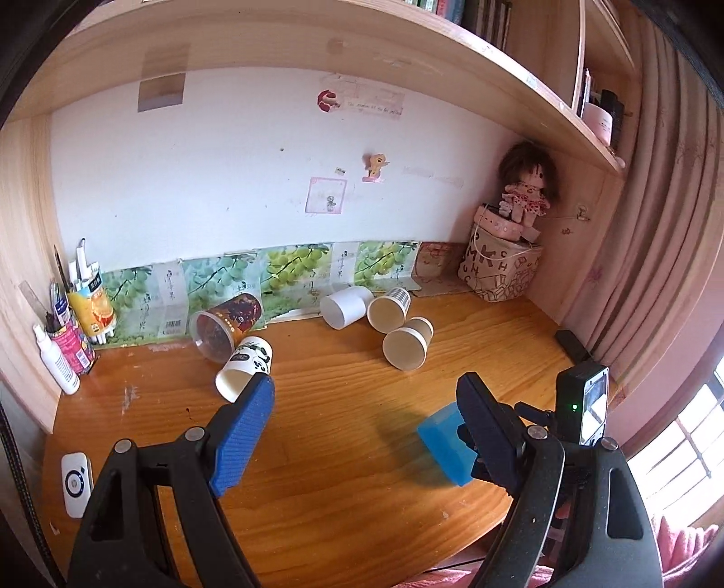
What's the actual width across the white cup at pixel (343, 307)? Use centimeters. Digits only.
5.9
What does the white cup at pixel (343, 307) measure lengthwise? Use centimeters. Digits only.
10.0
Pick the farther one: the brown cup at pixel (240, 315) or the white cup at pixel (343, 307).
white cup
